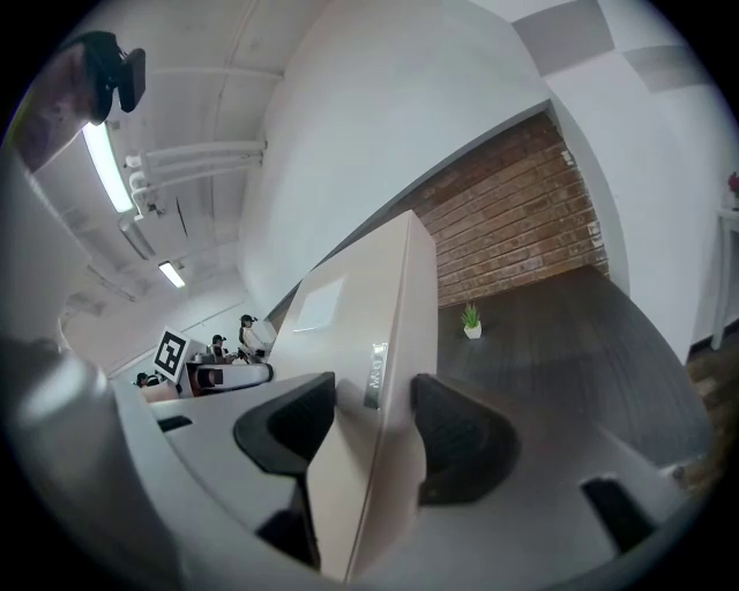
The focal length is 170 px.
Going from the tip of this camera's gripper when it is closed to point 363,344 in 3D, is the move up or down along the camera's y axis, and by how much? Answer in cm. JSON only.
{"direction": "up", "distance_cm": 1.9}

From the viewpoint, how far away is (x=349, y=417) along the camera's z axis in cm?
8.8

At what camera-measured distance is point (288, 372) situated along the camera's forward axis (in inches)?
5.58

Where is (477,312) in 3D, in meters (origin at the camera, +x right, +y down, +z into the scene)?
(0.473, 0.101, 0.729)

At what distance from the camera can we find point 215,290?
3.447 m

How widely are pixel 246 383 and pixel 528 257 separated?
999 mm

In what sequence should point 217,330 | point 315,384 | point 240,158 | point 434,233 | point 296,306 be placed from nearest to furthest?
point 315,384, point 296,306, point 434,233, point 240,158, point 217,330

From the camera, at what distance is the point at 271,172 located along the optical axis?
1.343m

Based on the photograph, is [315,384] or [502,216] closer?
[315,384]

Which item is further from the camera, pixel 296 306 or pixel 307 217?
pixel 307 217

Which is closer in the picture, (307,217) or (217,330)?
(307,217)

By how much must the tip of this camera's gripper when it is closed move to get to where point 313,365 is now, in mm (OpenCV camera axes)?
(-40, 5, 18)

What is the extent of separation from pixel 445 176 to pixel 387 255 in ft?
2.791

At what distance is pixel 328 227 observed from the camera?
116.5 centimetres

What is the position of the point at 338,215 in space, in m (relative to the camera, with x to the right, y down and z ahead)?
(-0.229, -0.483, 1.054)

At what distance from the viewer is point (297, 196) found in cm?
124.4

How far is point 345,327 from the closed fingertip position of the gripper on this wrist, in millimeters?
33

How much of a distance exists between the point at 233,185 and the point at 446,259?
8.919ft

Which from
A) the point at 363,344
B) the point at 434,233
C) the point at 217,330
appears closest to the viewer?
the point at 363,344

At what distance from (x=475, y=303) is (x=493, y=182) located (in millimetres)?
580

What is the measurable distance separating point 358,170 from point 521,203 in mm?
811

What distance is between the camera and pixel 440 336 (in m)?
0.720

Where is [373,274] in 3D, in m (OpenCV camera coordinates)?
(-0.001, -0.012, 0.129)

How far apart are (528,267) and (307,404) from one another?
94.4 centimetres

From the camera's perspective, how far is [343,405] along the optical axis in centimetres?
9.4

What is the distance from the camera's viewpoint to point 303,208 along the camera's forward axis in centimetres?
125.3

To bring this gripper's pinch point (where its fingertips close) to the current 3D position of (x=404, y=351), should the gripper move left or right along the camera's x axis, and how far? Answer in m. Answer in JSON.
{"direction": "right", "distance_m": 0.025}
